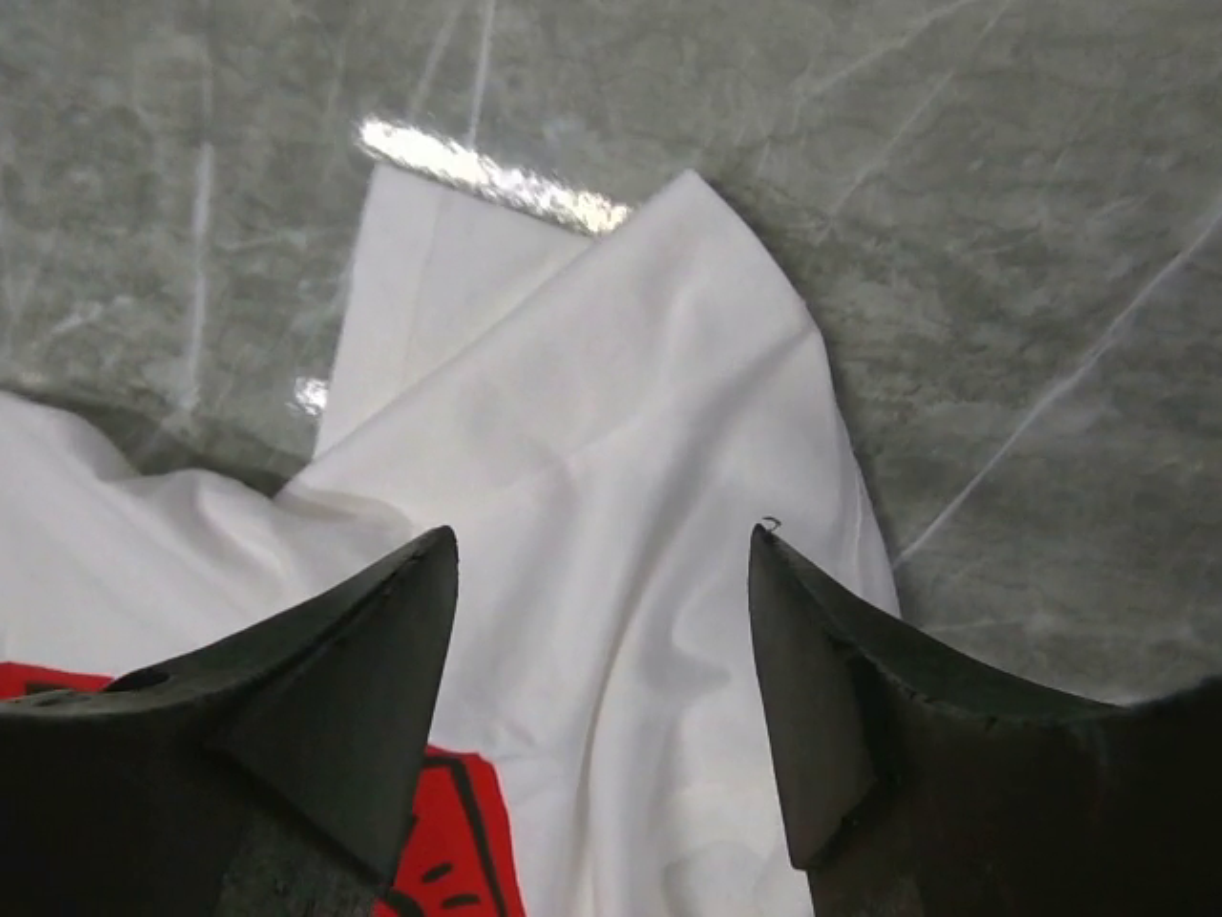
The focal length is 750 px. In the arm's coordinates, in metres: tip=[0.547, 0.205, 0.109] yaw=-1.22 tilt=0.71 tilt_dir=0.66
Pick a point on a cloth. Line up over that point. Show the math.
Cloth: pixel (604, 405)
Where the gripper would land: (684, 459)
Gap right in the picture: about -0.025 m
Gap up in the picture: about 0.016 m
Picture right, in the arm's axes = (cos(yaw), sin(yaw)) = (cos(-1.22), sin(-1.22)) = (0.344, -0.939)
Picture up, in the arm's axes = (-sin(yaw), cos(yaw)) = (0.939, 0.344)
Move = gap right * picture right + gap up * picture up = -0.025 * (0.344, -0.939) + 0.016 * (0.939, 0.344) = (0.006, 0.029) m
Target = tip + move = (0.547, 0.205) + (0.006, 0.029) = (0.553, 0.234) m
Distance to move = sqrt(0.006^2 + 0.029^2) = 0.030 m
Lined up already (within 0.02 m)? 0.030 >= 0.02, so no
